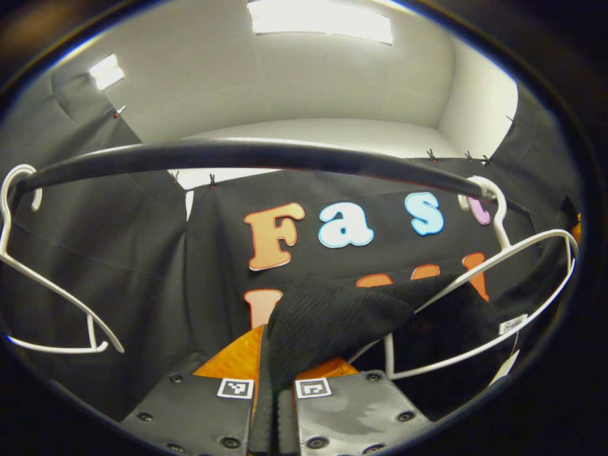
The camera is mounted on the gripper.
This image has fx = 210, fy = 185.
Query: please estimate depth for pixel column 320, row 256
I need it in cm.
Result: 77.0 cm
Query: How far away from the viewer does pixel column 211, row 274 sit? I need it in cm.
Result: 81.2 cm
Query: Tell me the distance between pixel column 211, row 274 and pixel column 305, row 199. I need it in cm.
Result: 59.2 cm
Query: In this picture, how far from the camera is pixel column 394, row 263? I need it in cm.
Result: 70.0 cm
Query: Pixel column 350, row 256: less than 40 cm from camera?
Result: No
